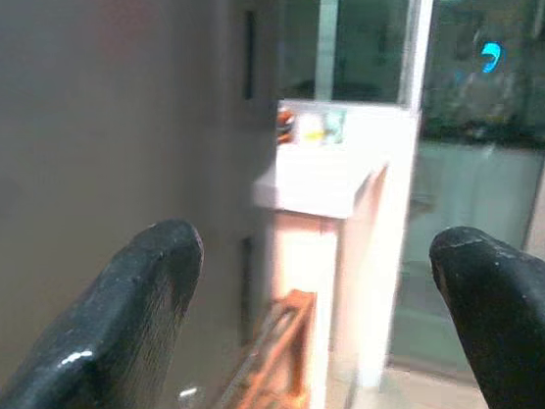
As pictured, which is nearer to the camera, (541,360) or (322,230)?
(541,360)

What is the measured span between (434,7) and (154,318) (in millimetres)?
1211

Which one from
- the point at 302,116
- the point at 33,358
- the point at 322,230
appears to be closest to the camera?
the point at 33,358

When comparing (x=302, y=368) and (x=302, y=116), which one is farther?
(x=302, y=116)

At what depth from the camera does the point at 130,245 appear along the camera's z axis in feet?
0.266

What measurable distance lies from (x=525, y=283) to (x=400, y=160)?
958 millimetres

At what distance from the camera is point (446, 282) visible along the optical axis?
93mm

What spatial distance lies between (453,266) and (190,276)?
0.059 meters

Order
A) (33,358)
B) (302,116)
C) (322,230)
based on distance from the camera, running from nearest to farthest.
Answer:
(33,358) < (322,230) < (302,116)

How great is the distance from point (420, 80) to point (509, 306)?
1.102 meters

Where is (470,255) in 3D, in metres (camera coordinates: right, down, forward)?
(0.041, 0.011, 0.082)

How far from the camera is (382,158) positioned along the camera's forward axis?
92.0cm

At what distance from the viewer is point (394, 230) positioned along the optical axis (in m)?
1.019

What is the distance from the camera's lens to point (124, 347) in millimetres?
63

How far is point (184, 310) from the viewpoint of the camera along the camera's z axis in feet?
0.301

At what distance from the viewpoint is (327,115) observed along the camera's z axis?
2.927 feet

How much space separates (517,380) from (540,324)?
0.044 ft

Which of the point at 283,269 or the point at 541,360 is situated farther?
the point at 283,269

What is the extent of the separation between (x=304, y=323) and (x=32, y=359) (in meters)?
0.583

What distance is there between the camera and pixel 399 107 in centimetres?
98.9

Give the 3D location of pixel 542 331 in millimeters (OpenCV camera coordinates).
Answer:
(42, 20, 61)

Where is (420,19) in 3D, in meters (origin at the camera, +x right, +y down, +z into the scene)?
(0.393, -0.494, 1.036)

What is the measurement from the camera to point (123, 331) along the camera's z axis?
0.063 meters
